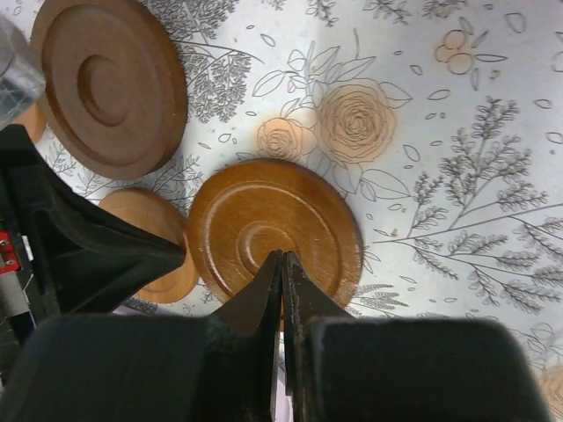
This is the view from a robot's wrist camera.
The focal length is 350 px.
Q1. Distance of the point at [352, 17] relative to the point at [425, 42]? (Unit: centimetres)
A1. 3

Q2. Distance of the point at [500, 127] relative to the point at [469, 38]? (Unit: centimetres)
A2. 4

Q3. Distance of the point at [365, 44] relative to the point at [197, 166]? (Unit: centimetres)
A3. 12

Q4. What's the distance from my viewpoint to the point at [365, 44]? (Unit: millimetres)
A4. 154

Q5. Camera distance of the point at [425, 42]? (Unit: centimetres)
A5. 15

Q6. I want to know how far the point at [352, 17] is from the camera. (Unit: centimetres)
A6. 15

